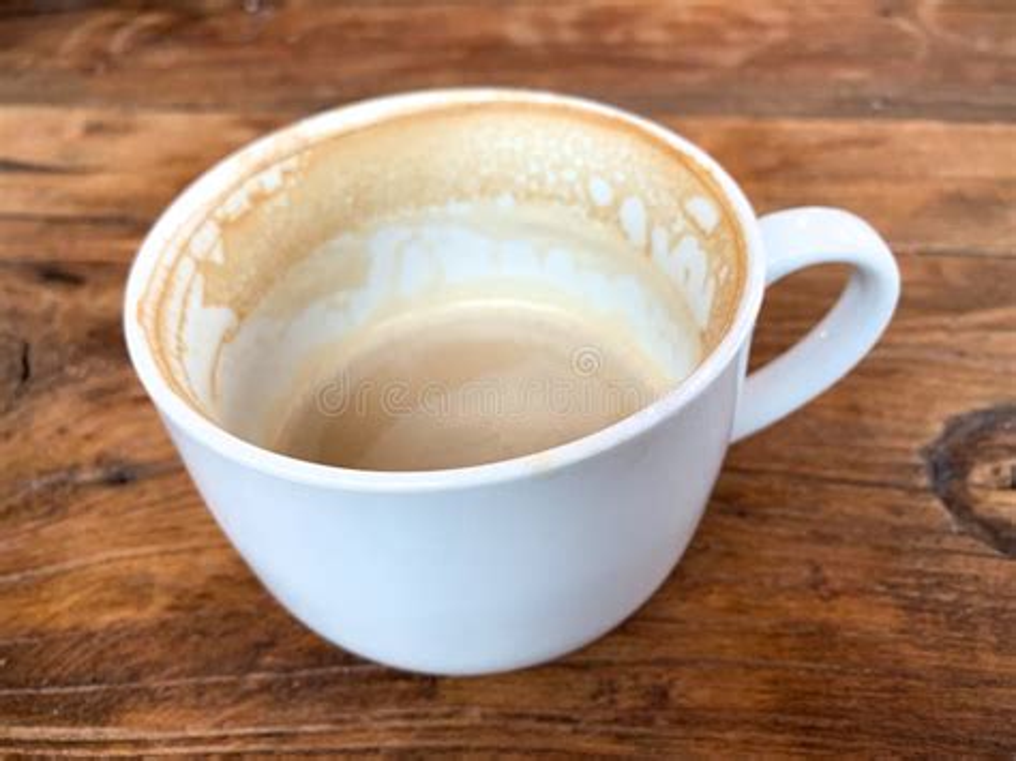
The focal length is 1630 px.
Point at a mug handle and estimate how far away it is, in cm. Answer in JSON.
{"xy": [837, 326], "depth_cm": 27.5}
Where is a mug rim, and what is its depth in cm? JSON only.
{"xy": [451, 474], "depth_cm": 22.3}
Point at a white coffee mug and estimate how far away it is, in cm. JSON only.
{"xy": [498, 515], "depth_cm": 22.8}
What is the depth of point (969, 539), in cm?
28.2
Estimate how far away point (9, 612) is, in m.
0.28
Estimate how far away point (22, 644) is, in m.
0.28
